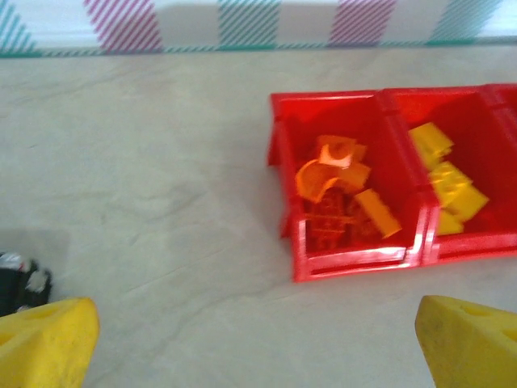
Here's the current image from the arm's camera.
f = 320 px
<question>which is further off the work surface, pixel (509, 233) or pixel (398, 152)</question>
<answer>pixel (398, 152)</answer>
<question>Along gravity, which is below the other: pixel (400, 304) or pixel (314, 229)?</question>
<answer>pixel (400, 304)</answer>
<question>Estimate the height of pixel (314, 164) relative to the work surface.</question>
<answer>4.2 cm</answer>
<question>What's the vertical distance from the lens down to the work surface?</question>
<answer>30.8 cm</answer>
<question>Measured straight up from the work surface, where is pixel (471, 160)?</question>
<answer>3.0 cm</answer>
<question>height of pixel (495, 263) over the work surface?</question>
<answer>0.0 cm</answer>
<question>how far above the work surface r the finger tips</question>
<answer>21.1 cm</answer>
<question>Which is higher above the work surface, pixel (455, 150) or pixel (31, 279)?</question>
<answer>pixel (31, 279)</answer>
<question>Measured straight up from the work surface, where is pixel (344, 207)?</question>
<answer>2.5 cm</answer>
